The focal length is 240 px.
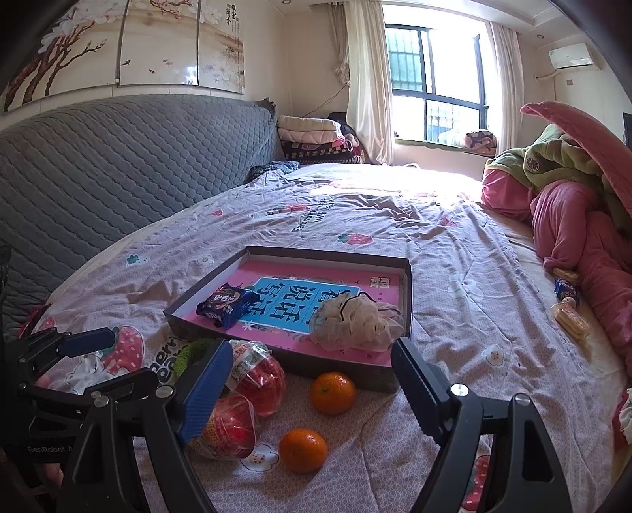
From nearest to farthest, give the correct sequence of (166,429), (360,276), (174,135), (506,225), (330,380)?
(166,429)
(330,380)
(360,276)
(506,225)
(174,135)

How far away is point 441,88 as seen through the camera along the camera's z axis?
7.516 feet

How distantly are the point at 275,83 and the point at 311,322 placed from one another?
2.687 metres

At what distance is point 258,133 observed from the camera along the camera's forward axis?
1.451 meters

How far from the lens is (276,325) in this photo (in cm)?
29.9

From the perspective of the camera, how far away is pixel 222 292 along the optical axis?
0.329m

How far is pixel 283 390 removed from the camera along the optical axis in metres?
0.197

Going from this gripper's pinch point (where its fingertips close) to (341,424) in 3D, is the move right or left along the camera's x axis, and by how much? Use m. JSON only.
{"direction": "right", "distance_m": 0.024}

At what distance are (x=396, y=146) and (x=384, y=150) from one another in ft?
0.829

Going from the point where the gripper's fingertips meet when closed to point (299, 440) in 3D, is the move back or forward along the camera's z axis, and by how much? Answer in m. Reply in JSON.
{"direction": "forward", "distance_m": 0.024}

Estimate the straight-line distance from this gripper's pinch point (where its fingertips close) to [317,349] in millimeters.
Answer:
139

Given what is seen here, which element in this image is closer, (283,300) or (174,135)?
(283,300)

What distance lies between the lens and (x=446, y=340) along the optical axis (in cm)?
24.9

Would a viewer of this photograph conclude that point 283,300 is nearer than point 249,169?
Yes

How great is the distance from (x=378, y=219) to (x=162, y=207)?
80.8 cm

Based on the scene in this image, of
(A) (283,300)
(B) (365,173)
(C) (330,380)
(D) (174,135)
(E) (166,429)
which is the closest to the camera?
(E) (166,429)

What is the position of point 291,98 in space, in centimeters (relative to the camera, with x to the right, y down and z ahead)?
(-26.6, -211.4, 231.5)

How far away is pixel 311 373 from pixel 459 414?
18.3 centimetres

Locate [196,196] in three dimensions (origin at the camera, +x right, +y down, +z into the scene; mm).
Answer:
(-539, -371, 987)

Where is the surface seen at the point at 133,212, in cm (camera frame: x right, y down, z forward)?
(-65.1, -23.0, 67.7)

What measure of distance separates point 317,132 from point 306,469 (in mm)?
2055

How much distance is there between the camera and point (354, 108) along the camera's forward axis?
7.092 ft

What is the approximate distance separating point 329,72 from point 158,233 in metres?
2.728

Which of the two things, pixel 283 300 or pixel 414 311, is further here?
pixel 283 300

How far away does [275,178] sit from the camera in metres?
1.091

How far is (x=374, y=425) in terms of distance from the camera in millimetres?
179

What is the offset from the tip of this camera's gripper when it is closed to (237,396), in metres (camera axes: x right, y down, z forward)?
(-0.060, 0.057, 0.038)
